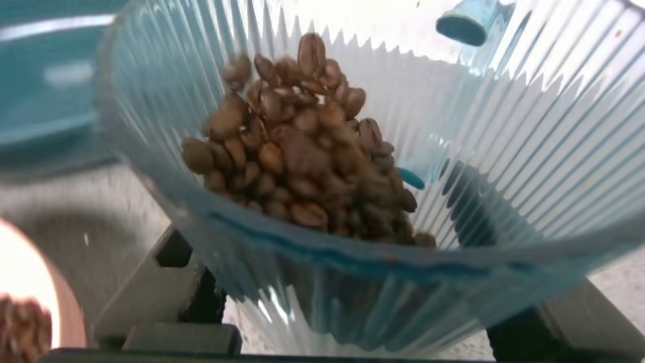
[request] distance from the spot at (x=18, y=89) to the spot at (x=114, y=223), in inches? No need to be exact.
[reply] Roughly 6 in
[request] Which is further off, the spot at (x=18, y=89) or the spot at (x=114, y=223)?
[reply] The spot at (x=18, y=89)
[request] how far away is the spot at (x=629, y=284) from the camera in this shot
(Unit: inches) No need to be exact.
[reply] Roughly 10 in
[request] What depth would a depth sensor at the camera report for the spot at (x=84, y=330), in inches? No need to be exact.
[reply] Roughly 6 in
